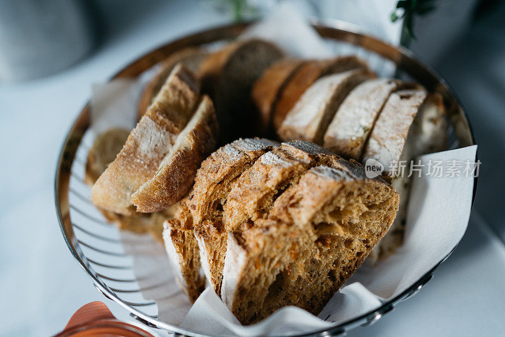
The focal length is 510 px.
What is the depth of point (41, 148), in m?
0.427
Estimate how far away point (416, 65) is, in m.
0.362
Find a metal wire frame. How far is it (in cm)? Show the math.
Location: (108, 236)
Edges: (64, 239), (443, 81)
Size in pixels = sqrt((443 - 64)**2 + (239 - 81)**2) = 411 px
Real size ~ 28.0 cm
Depth = focal length * real size / size in pixels = 510 * 28.0 / 411 = 34.7 cm
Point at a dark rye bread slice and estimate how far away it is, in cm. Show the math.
Location: (307, 243)
Edges: (228, 306), (384, 181)
Size in pixels = sqrt((384 - 228)**2 + (306 - 181)**2) = 200 px
Real size ~ 10.4 cm
Depth = focal length * real size / size in pixels = 510 * 10.4 / 200 = 26.5 cm
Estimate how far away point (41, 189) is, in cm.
39.7
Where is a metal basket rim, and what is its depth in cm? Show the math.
Location: (177, 329)
Edges: (67, 241), (474, 143)
Size in pixels = sqrt((474 - 67)**2 + (241 - 143)**2) = 419 px
Real size ~ 21.4 cm
Depth = focal length * real size / size in pixels = 510 * 21.4 / 419 = 26.0 cm
